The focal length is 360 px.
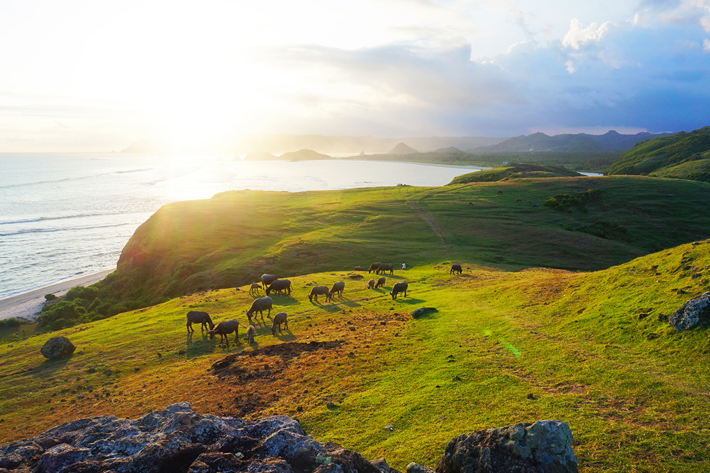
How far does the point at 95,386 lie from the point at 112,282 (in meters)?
44.6

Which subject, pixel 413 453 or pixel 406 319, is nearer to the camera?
pixel 413 453

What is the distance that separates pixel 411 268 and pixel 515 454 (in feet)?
151

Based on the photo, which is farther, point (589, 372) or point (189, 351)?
point (189, 351)

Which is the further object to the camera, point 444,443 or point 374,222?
point 374,222

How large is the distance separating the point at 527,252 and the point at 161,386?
58730 millimetres

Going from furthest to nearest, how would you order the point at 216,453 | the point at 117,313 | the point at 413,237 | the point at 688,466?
the point at 413,237 → the point at 117,313 → the point at 688,466 → the point at 216,453

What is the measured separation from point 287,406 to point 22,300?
205 ft

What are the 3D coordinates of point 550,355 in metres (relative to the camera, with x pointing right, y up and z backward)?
(9.22, -5.62, -16.98)

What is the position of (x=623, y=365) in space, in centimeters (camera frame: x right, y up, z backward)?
(1072, -516, -1438)

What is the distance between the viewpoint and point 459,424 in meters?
12.7

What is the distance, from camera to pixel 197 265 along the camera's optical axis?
180 feet

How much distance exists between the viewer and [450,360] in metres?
18.4

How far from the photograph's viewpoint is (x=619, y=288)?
819 inches

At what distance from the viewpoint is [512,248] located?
6419 cm

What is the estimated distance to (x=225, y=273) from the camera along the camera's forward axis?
167 feet

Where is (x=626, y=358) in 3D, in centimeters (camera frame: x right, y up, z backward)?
(1121, -502, -1488)

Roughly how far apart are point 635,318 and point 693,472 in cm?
959

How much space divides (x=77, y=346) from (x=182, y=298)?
12.3m

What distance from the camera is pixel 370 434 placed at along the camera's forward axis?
12969 mm

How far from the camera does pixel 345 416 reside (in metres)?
14.4

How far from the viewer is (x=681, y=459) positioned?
9.47m

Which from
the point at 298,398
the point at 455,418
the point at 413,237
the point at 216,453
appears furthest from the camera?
the point at 413,237
